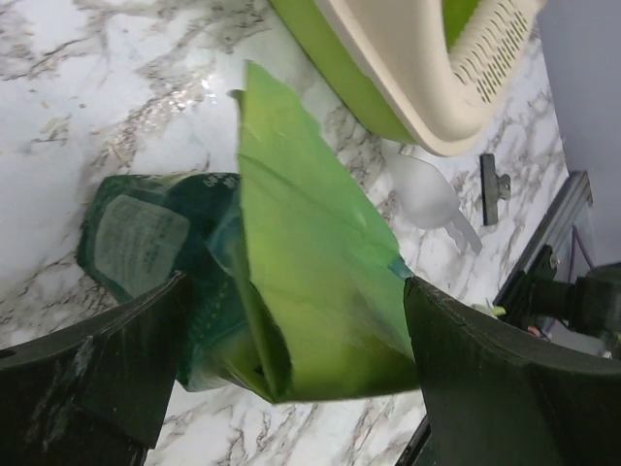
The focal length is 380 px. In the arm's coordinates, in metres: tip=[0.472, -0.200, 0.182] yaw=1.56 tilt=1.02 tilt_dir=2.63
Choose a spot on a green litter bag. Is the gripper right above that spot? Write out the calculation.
Green litter bag: at (287, 251)
Spot straight below the gripper: (170, 259)
Offset right in the image ≈ -0.018 m (measured parallel to the ground, though from here the point appears right of the landing spot)
Offset up in the image ≈ 0.015 m
Image right, in the arm's axes = (cos(yaw), sin(yaw)) = (cos(1.56), sin(1.56)) = (0.011, 1.000)
Image up, in the arm's axes = (-sin(yaw), cos(yaw)) = (-1.000, 0.011)
Move = offset right × image right + offset up × image up = -0.018 × (0.011, 1.000) + 0.015 × (-1.000, 0.011) = (-0.015, -0.018) m
New position = tip + move = (0.472, -0.200) + (-0.015, -0.018) = (0.457, -0.218) m
Length of the move = √((-0.015)² + (-0.018)²) = 0.023 m
Lined up (within 0.02 m)? 0.023 ≥ 0.02, so no
